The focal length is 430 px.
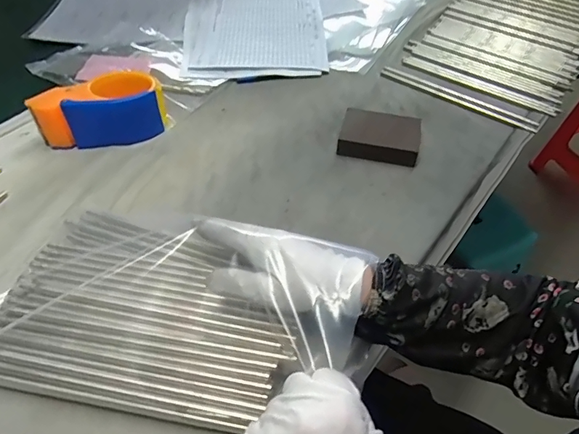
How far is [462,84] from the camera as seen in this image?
2.080ft

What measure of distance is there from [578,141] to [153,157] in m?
1.98

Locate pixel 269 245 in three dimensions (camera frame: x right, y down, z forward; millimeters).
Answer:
(-15, 23, 342)

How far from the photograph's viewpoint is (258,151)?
53.5 centimetres

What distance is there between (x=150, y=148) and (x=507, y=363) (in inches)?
17.68

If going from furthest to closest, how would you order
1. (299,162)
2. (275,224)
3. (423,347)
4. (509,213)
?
(509,213), (299,162), (275,224), (423,347)

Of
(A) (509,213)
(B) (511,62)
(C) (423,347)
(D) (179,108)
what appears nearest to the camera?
(C) (423,347)

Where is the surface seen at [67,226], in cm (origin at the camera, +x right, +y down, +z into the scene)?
(-22.0, 1.0, 44.5)

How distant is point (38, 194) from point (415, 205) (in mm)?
406

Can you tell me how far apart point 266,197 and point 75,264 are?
7.71 inches

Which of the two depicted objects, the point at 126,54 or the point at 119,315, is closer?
the point at 119,315

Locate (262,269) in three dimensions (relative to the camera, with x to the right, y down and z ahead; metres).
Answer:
(-0.020, 0.040, 0.331)

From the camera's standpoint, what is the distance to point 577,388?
0.900 feet

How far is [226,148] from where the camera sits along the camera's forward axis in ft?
1.78

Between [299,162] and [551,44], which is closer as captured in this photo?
[299,162]

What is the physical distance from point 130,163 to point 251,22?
1.224ft

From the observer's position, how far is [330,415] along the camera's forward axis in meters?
0.22

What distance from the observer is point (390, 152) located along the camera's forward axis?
1.665 ft

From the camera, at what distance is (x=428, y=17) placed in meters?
0.78

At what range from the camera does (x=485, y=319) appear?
0.32 meters

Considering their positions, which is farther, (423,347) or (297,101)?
(297,101)

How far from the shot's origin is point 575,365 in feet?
0.90

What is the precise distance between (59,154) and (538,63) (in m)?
0.70
